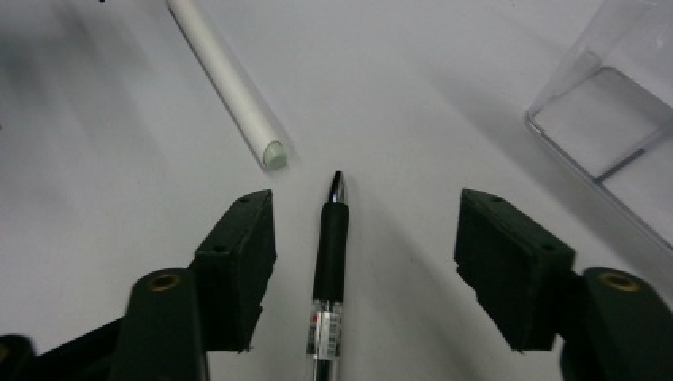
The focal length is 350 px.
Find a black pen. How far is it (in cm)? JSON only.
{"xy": [323, 346], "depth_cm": 12.2}
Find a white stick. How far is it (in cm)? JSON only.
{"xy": [248, 108], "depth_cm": 16.2}
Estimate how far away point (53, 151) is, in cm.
17.2
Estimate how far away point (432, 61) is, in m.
0.180
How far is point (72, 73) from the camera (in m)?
0.194
